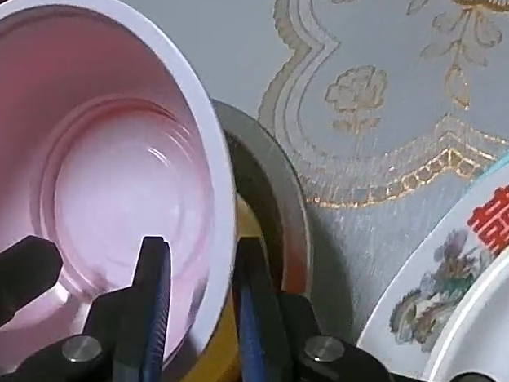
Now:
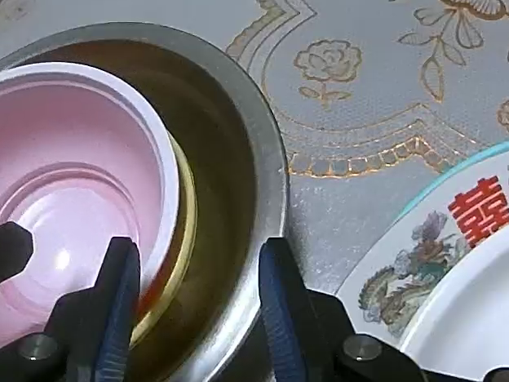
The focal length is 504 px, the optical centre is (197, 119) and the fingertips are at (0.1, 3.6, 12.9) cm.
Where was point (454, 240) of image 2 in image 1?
[478, 253]
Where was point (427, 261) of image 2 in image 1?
[452, 278]
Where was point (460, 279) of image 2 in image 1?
[487, 289]
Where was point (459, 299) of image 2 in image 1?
[487, 308]
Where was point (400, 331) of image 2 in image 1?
[429, 348]
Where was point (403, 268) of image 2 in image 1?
[429, 289]
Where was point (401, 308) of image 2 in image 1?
[432, 327]
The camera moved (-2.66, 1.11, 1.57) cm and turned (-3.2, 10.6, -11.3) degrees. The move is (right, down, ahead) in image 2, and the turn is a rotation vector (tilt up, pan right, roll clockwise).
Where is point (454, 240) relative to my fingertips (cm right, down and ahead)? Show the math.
Match in image 1: (478, 253)
Lens distortion: large, but it has little effect on this depth
With the camera's turn undone = (478, 253) rotated by (3.2, -10.6, 11.3) degrees = (338, 254)
Shift in x = 338 - 454 = -116 px
Pixels from centre = 338 - 197 = 141 px
Depth = (focal length × move right - pixels from centre × move ahead) / shift = (504 × (-2.66) - 141 × 1.57) / (-116) = (-1340.64 - 221.37) / (-116) = -1562.01 / (-116) = 13.5 cm
Right of the camera ≈ 7.8 cm
Down from the camera ≈ 3.6 cm
Offset = (right, down, depth) - fingertips = (7.8, 3.6, 13.5) - (0.1, 3.6, 12.9) = (7.7, 0.0, 0.6) cm
Would the fingertips close on that exact spot? no
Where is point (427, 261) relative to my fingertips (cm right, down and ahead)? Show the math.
Match in image 1: (452, 278)
Lens distortion: large, but it has little effect on this depth
With the camera's turn undone = (452, 278) rotated by (3.2, -10.6, 11.3) degrees = (312, 273)
Shift in x = 312 - 427 = -115 px
Pixels from centre = 312 - 197 = 115 px
Depth = (focal length × move right - pixels from centre × move ahead) / shift = (504 × (-2.66) - 115 × 1.57) / (-115) = (-1340.64 - 180.55) / (-115) = -1521.19 / (-115) = 13.2 cm
Right of the camera ≈ 6.7 cm
Down from the camera ≈ 4.2 cm
Offset = (right, down, depth) - fingertips = (6.7, 4.2, 13.2) - (0.1, 3.6, 12.9) = (6.6, 0.6, 0.3) cm
Would the fingertips close on that exact spot? no
